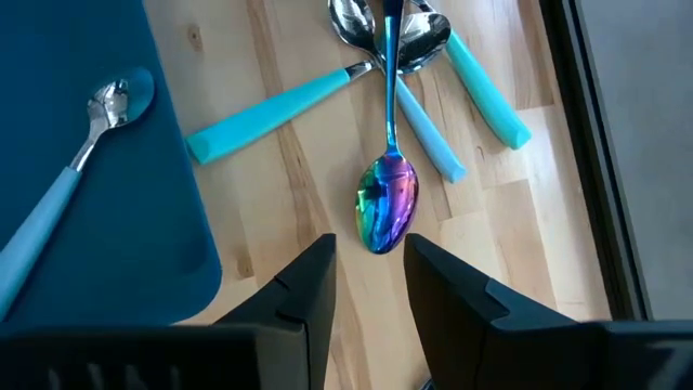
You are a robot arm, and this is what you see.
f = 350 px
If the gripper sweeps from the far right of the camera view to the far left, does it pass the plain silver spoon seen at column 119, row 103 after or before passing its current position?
after

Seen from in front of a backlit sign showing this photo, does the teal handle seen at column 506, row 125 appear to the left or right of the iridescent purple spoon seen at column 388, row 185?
right

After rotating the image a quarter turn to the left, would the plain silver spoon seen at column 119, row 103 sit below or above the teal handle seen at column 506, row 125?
below

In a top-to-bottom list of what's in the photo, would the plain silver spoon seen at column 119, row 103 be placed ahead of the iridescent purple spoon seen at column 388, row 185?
yes

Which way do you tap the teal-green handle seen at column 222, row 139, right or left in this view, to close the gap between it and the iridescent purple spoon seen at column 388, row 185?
right

